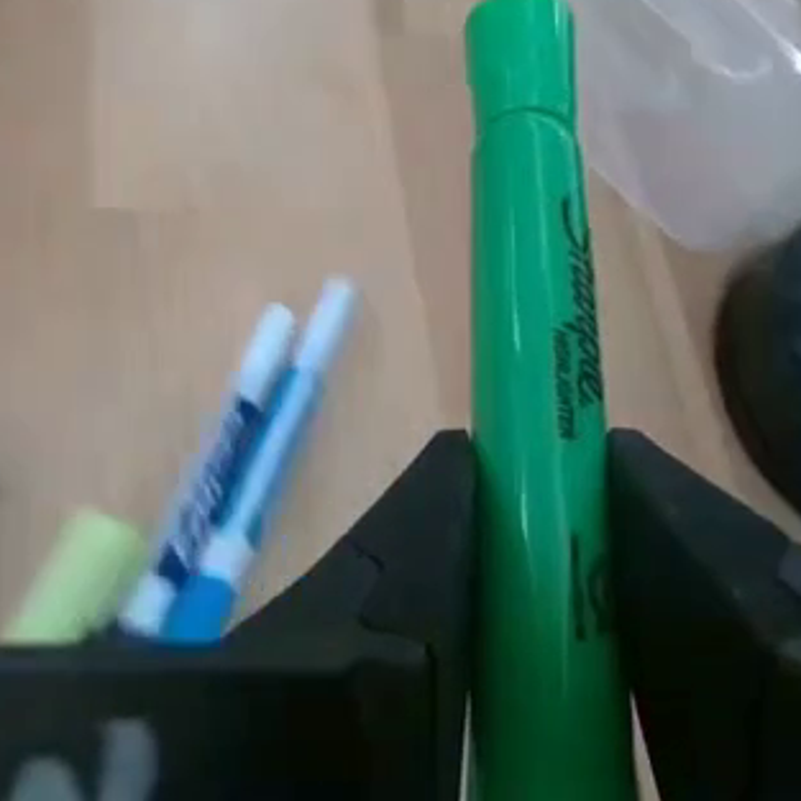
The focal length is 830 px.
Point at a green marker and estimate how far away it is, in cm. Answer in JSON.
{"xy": [551, 697], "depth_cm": 8.4}
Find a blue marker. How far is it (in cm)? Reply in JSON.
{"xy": [198, 620], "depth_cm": 18.6}
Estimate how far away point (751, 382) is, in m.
0.264
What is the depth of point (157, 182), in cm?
24.1
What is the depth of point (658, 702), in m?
0.079
